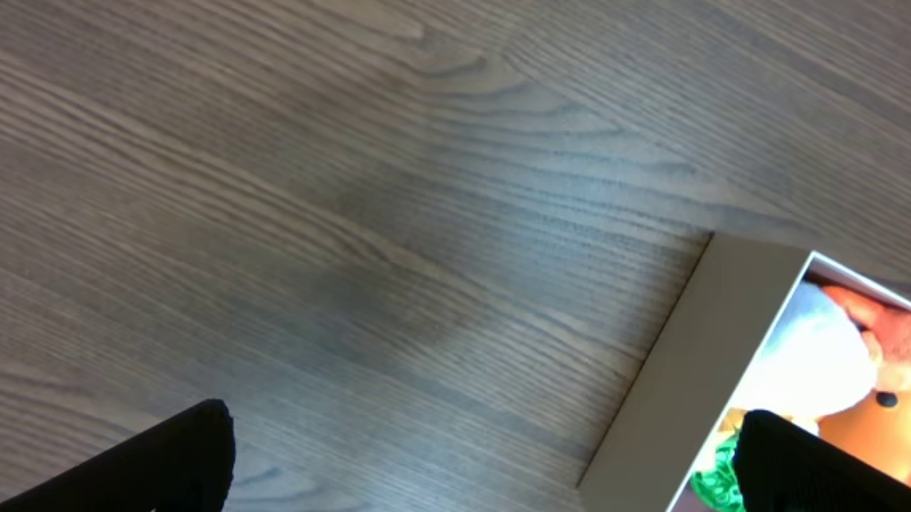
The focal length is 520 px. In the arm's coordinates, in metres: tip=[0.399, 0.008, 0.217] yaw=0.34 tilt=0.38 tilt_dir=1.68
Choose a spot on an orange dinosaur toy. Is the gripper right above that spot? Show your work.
Orange dinosaur toy: pixel (902, 336)
Where the gripper would land: (454, 267)
Offset right in the image ~ 0.221 m
Offset up in the image ~ -0.023 m
Image right, in the arm's axes = (cos(yaw), sin(yaw)) = (cos(0.34), sin(0.34)) = (0.943, 0.333)
Image up, in the arm's axes = (-sin(yaw), cos(yaw)) = (-0.333, 0.943)
Move = offset right * image right + offset up * image up = 0.221 * (0.943, 0.333) + (-0.023) * (-0.333, 0.943) = (0.216, 0.052) m
Target = tip + move = (0.399, 0.008) + (0.216, 0.052) = (0.615, 0.060) m
Length of the move = sqrt(0.216**2 + 0.052**2) = 0.222 m
Lined up (within 0.02 m)? 0.222 >= 0.02, so no
